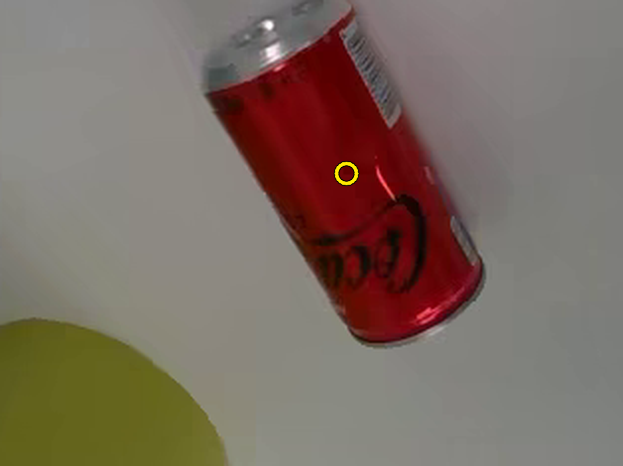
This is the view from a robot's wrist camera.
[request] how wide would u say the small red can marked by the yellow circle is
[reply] approx. 49 mm
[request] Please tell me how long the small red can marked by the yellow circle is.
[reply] approx. 111 mm
